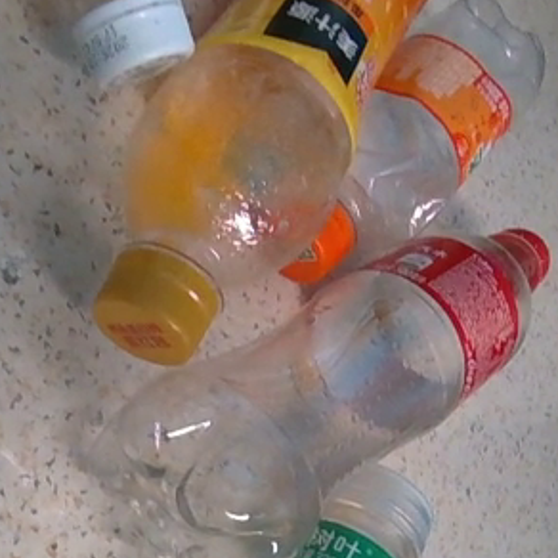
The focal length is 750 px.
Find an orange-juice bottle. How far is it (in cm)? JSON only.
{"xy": [241, 144], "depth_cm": 19.5}
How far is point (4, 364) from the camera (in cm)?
20.3
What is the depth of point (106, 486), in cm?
21.1
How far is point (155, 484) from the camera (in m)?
0.190
